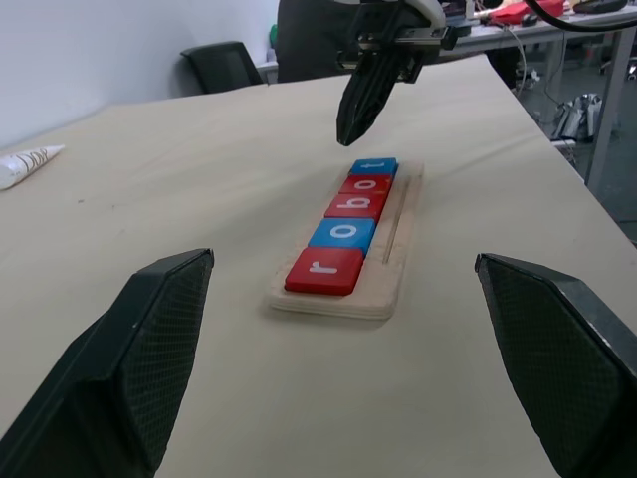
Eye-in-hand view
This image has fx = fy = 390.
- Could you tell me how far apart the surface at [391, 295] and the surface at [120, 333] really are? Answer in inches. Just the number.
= 5.5
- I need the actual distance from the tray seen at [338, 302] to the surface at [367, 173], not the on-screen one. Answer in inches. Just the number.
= 5.5
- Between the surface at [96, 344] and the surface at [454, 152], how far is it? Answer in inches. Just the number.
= 13.1
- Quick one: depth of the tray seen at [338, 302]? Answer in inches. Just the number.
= 7.2
